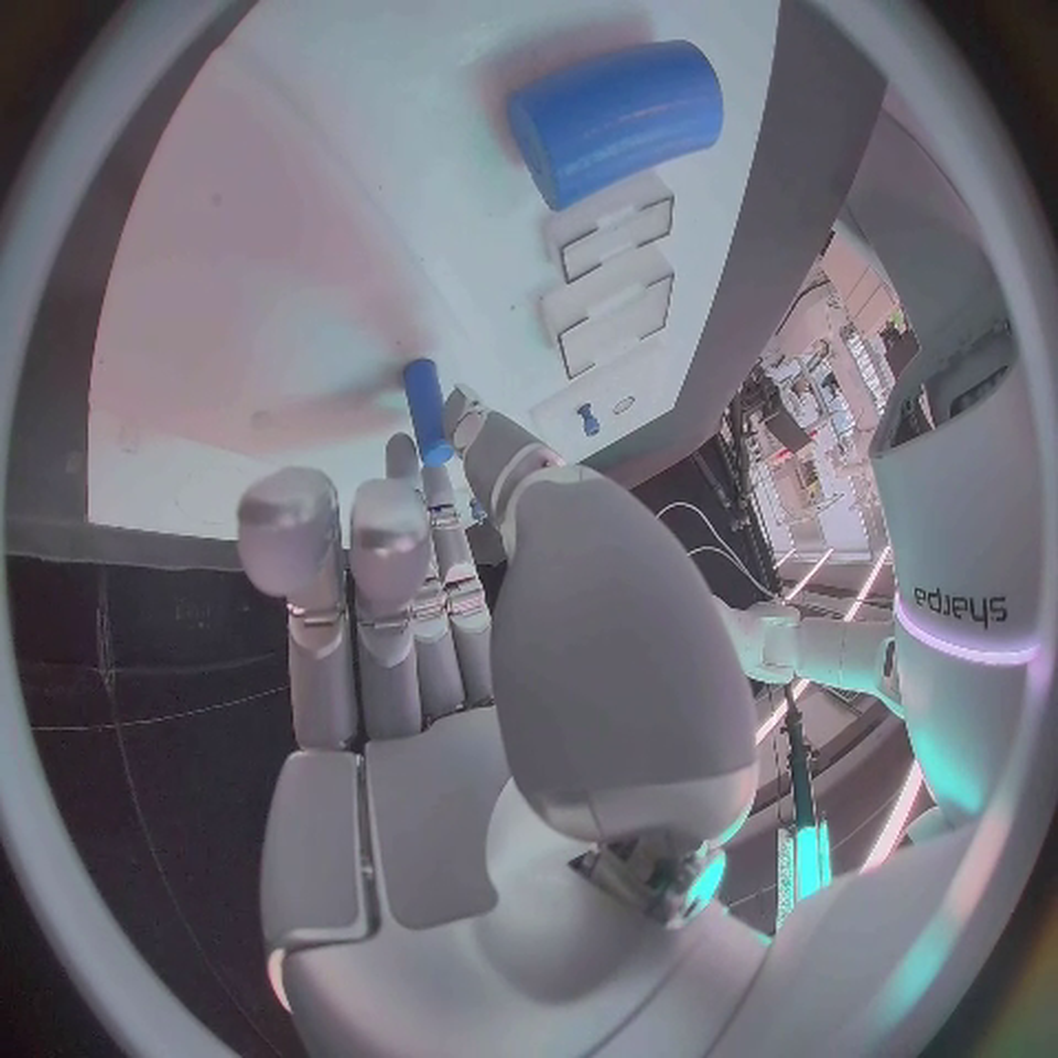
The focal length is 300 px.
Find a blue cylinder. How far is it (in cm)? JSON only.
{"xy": [419, 375], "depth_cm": 12.3}
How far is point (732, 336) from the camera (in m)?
0.234
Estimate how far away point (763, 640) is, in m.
0.385
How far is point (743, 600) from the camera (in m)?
0.613
